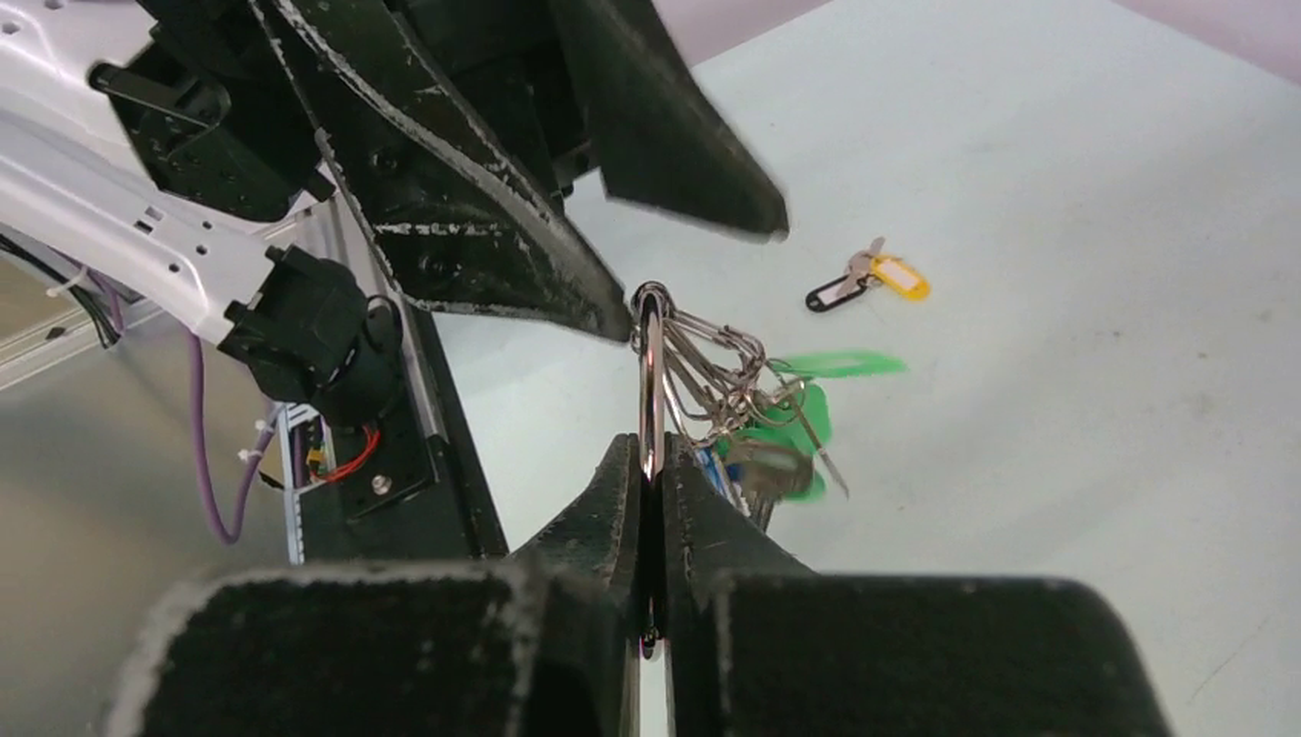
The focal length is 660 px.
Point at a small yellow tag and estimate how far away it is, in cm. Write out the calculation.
Pixel: (901, 277)
Edges: (874, 258), (926, 296)
Size in pixels = √((926 − 874)² + (296 − 258)²) = 64 px
Real size ≈ 4.8 cm
Distance = focal length × real size ÷ size in pixels = 660 × 4.8 ÷ 64 = 49.5 cm
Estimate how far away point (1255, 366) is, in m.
0.404
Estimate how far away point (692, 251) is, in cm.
56.0
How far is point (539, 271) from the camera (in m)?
0.155
